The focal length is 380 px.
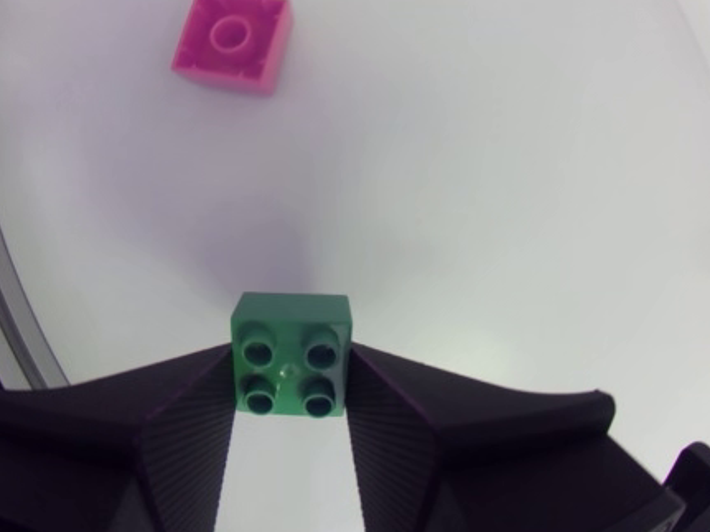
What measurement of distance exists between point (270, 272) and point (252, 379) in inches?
1.87

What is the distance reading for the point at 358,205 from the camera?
0.130 meters

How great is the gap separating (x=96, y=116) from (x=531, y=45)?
178 mm

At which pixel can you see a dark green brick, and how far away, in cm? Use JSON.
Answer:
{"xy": [292, 353], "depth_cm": 9.5}

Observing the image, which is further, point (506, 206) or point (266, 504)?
point (266, 504)

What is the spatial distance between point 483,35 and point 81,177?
0.170 meters

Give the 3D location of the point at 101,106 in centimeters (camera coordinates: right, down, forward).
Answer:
(-9.8, -6.4, 11.3)

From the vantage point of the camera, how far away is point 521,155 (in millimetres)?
130

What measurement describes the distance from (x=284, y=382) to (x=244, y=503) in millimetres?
117

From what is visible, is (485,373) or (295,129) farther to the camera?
(485,373)

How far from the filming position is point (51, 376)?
0.130m

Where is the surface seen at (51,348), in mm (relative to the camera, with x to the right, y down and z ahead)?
(-143, 42, 134)

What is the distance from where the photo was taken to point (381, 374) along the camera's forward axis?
71 millimetres

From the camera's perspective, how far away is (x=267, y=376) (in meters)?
0.096

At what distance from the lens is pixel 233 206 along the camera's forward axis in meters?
0.127

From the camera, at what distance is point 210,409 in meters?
0.072

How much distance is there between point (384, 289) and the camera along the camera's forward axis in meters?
0.138
